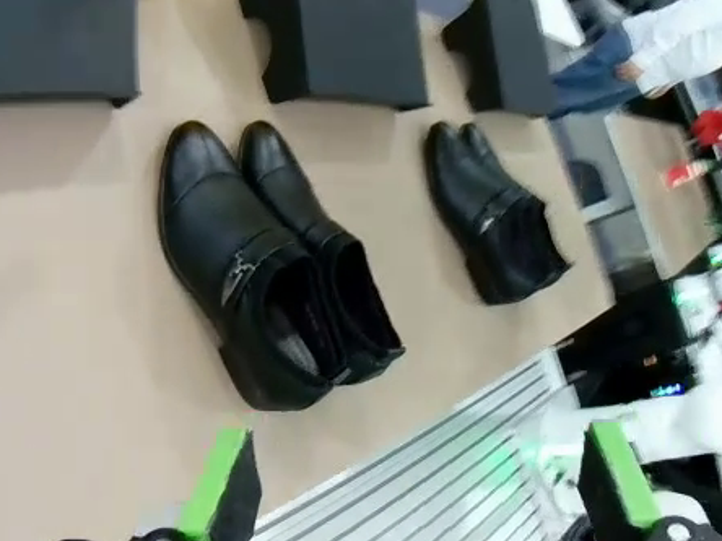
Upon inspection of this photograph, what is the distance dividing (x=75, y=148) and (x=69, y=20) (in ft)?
0.370

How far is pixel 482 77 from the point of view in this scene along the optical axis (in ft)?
3.006

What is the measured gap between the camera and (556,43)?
1.524 m

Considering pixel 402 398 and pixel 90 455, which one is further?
pixel 402 398

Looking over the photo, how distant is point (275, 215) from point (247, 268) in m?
0.094

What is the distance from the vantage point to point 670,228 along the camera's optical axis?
1.956 meters

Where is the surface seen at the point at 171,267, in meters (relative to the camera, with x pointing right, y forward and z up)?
(-0.167, 0.502, 0.003)

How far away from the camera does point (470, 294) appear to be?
785 mm

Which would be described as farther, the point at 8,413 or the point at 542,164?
the point at 542,164

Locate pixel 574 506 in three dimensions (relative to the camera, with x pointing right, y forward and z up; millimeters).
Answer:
(386, 976, -437)

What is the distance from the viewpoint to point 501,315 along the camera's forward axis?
81.8cm

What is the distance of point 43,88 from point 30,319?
0.173m

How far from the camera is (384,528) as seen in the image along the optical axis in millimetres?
744

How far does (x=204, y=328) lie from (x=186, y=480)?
13.2cm

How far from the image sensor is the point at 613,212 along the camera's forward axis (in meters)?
1.970

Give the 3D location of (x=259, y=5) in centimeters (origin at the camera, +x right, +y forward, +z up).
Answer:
(-12.2, 62.8, 30.4)

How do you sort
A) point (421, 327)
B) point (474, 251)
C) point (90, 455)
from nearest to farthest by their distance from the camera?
point (90, 455)
point (421, 327)
point (474, 251)

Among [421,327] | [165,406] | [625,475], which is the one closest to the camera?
[625,475]

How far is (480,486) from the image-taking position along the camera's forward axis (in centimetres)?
88.9

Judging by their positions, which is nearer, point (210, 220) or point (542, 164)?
point (210, 220)

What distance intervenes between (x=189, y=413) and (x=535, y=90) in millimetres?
808

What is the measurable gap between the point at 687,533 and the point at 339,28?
634mm

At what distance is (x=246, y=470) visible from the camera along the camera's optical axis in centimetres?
13.7
